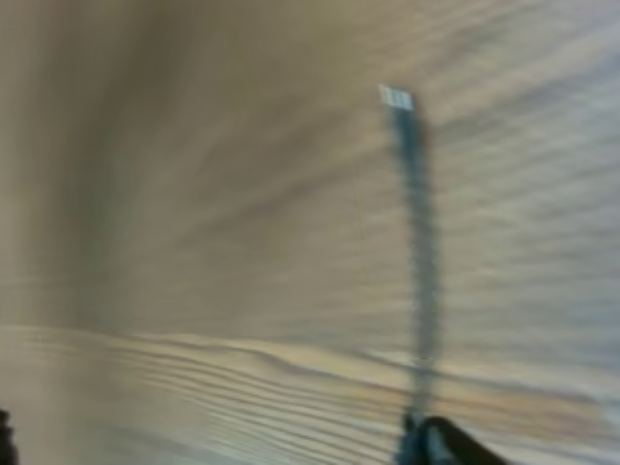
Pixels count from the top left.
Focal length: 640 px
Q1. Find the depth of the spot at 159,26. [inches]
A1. 14 in

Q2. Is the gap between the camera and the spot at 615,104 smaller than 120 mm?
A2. no

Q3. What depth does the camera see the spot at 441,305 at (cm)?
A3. 26 cm

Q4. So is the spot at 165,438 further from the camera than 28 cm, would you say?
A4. yes

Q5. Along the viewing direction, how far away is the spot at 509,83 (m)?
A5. 0.23 m

